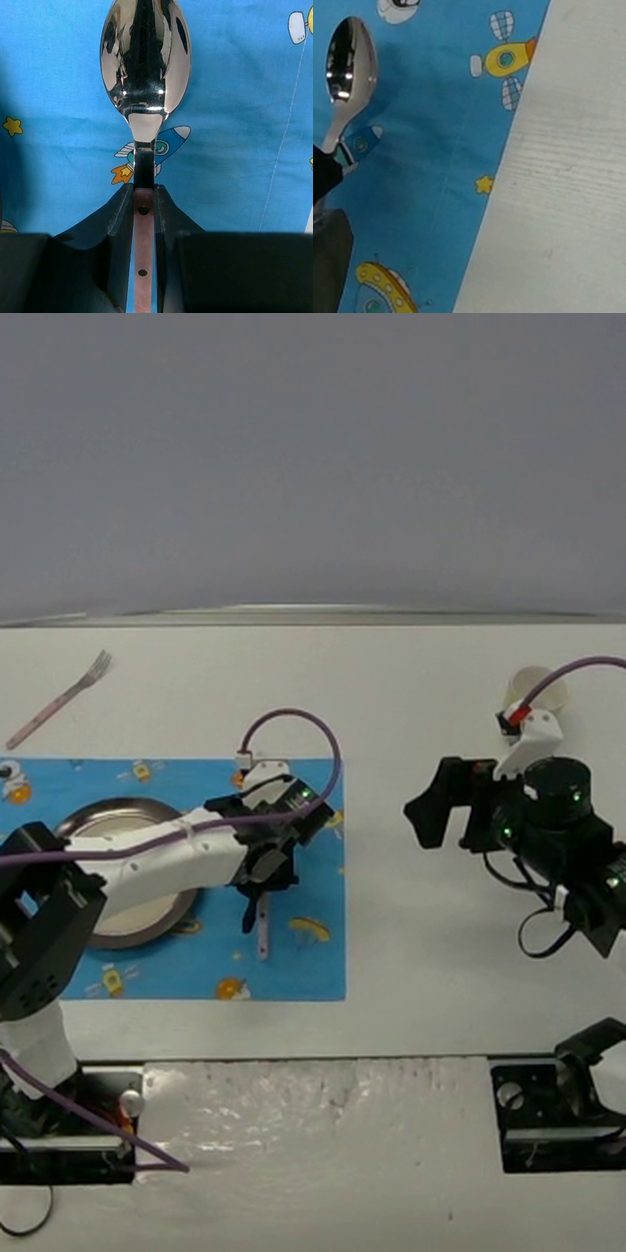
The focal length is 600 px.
1. I'm wondering how far the mat at pixel (x=443, y=82) is from the point at (x=521, y=48). Report lengths in centimetres. No need to be exact.
approx. 6 cm
2. How far do you reckon the point at (x=623, y=65) is from the point at (x=565, y=270) (centimetres)? No need to be exact.
approx. 12 cm
3. Find the depth of the mat at pixel (x=443, y=82). Report lengths in centimetres. No need to be exact.
approx. 39 cm
4. Let me know the depth of the point at (x=550, y=161). Report lengths in centimetres. No need to be exact.
approx. 35 cm
5. Tell me the distance from the camera to the point at (x=521, y=48). Report lengths in centimetres. No need to be exact.
approx. 37 cm
6. Give the depth of the point at (x=521, y=289) relative to the camera. Report lengths in centimetres. No need to be exact.
approx. 34 cm
7. Judge whether the point at (x=623, y=65) lies more than 20 cm away from the camera.
yes
